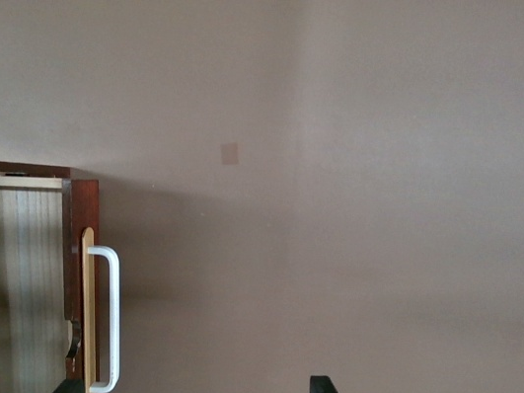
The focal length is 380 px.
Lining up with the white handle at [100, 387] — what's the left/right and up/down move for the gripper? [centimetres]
left: 12.6 centimeters; down: 15.5 centimeters
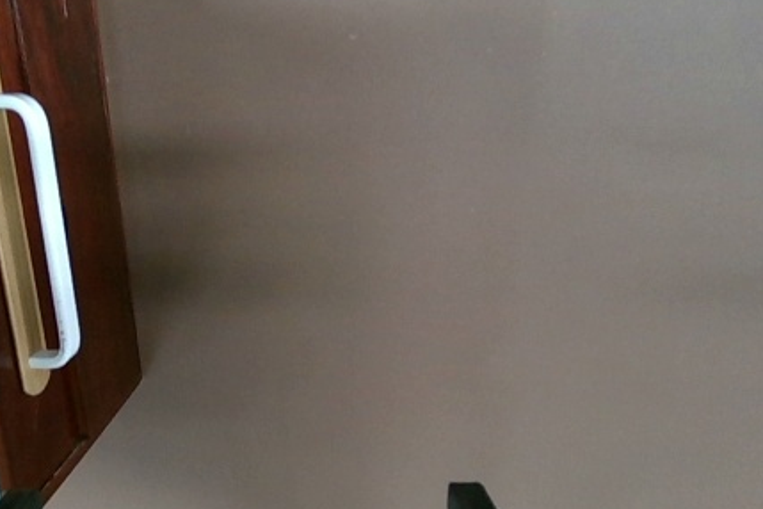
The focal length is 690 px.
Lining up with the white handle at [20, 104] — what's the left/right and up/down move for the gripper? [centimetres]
left: 13.8 centimeters; up: 9.2 centimeters
